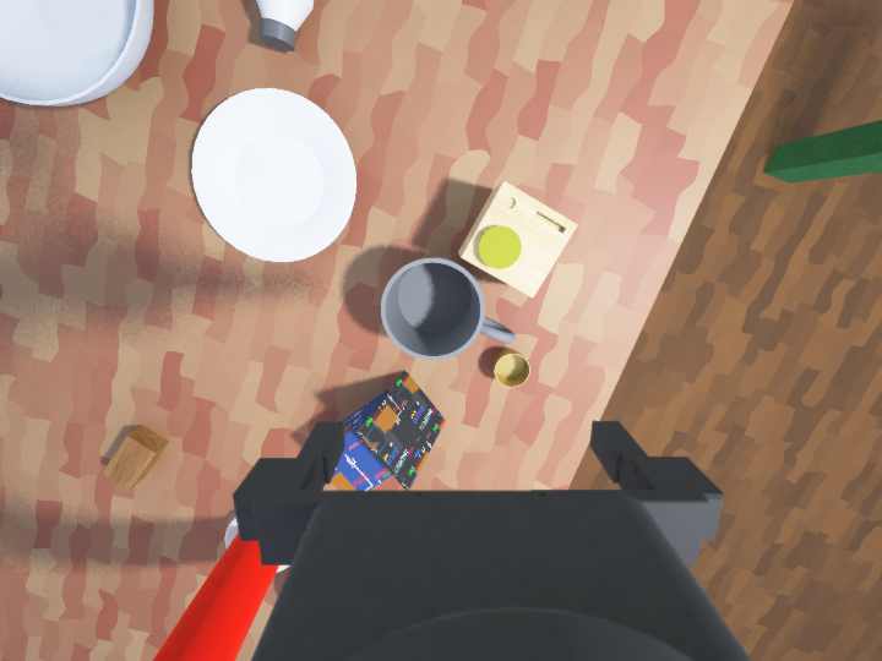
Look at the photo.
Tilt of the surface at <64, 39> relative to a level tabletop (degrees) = 1
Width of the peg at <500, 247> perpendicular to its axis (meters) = 0.04
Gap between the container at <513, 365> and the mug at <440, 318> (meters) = 0.02
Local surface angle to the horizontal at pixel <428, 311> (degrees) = 0
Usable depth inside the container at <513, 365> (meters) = 0.02
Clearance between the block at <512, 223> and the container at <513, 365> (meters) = 0.07
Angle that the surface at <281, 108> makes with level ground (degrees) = 19
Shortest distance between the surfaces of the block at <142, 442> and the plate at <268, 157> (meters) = 0.25
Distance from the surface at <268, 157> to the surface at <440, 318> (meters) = 0.24
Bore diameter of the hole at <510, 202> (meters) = 0.01
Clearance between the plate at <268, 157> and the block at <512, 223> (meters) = 0.11
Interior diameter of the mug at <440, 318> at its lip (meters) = 0.09
